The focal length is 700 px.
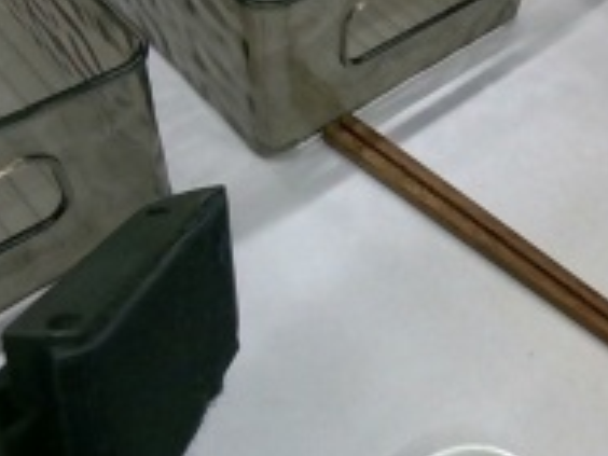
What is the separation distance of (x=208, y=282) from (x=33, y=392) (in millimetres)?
27

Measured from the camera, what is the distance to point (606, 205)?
264 millimetres

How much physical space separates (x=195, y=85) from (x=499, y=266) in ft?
0.456

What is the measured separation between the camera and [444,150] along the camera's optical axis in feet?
0.914

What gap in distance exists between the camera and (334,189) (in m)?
0.269

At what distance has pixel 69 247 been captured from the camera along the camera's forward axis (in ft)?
0.777

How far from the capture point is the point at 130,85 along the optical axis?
201mm

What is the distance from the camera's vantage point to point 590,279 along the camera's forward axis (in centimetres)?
24.7

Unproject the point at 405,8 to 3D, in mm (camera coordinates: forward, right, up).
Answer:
(317, 47, 102)

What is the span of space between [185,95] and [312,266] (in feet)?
0.304

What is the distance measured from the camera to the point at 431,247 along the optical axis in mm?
255

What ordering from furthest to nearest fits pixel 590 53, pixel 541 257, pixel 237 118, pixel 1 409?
1. pixel 590 53
2. pixel 237 118
3. pixel 541 257
4. pixel 1 409

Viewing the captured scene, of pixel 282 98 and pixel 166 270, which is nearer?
pixel 166 270

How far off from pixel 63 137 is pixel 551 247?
168 mm

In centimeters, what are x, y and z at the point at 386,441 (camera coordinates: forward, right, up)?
(21.9, 2.6, -6.5)

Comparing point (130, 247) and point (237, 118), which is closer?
point (130, 247)

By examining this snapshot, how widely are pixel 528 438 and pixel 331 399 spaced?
64mm

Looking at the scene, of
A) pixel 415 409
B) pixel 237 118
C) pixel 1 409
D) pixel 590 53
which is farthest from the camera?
pixel 590 53

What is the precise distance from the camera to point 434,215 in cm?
26.0

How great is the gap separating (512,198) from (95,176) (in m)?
0.148

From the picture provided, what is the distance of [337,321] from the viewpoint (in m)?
0.240

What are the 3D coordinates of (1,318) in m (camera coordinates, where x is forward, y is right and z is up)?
(0.239, -0.090, -0.027)

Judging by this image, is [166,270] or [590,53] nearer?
[166,270]
